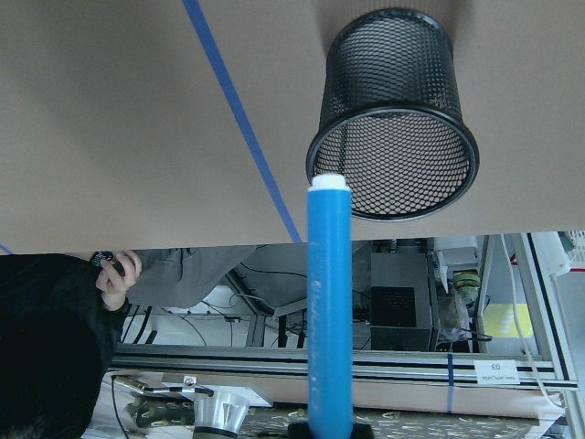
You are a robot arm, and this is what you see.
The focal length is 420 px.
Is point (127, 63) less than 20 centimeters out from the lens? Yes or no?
no
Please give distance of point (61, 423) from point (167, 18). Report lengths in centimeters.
66.7 centimeters
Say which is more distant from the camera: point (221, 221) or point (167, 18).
point (221, 221)
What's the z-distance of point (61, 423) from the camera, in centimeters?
66.7 centimeters
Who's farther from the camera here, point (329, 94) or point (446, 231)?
point (446, 231)
